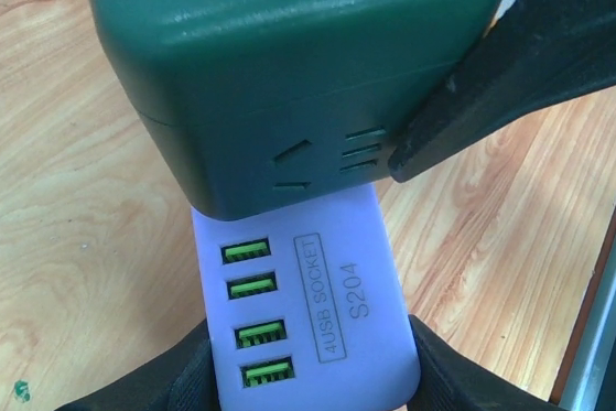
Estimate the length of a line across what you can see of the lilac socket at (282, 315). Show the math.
Actual size ≈ 4.8 cm
Endpoints: (209, 327), (403, 297)
Apparent size = √((403 − 209)² + (327 − 297)²) = 196 px
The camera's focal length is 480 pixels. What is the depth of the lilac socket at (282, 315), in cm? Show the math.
Distance = focal length × actual size / apparent size = 480 × 4.8 / 196 = 11.8 cm
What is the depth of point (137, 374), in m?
0.10
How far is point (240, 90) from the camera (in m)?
0.06
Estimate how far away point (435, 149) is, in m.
0.09
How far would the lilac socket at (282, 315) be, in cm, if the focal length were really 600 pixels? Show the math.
Distance = focal length × actual size / apparent size = 600 × 4.8 / 196 = 14.7 cm
